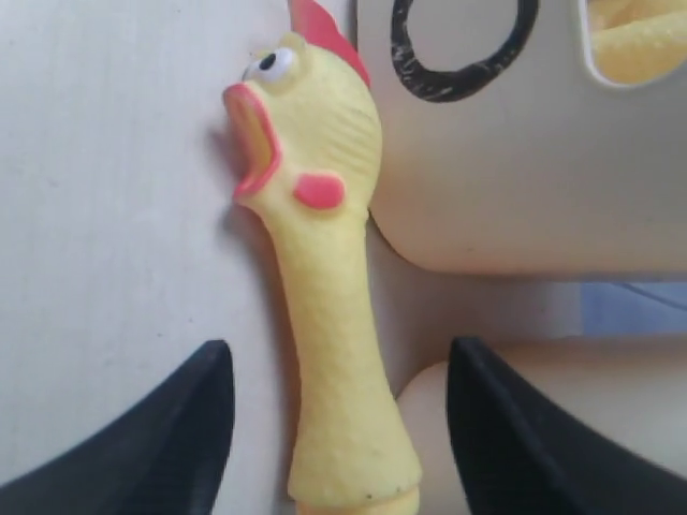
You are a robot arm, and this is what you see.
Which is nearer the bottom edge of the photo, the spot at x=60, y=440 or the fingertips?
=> the spot at x=60, y=440
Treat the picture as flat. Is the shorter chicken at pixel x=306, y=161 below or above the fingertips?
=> above
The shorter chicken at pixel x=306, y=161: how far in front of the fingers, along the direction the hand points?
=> 59 mm
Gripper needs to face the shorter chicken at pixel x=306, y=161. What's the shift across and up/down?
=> left: 10 mm, up: 36 mm
